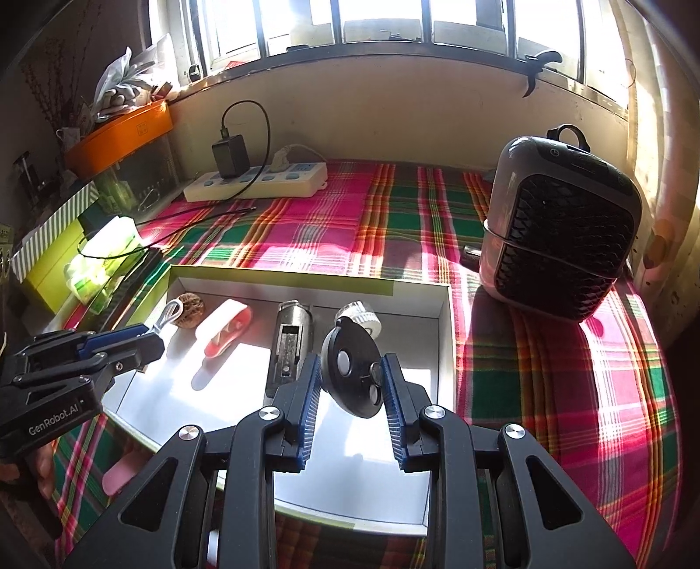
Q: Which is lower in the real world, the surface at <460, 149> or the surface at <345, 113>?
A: The surface at <460, 149> is lower.
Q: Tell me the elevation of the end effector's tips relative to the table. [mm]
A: The tips are 42 mm up.
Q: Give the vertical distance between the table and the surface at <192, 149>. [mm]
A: Its height is 70 mm.
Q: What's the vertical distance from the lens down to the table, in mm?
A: The camera is at 160 mm.
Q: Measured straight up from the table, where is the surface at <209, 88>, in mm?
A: It's 193 mm up.
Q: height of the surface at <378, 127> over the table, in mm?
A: It's 65 mm up.
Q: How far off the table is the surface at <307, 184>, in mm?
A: It's 19 mm up.
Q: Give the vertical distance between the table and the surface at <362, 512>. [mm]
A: Its height is 0 mm.
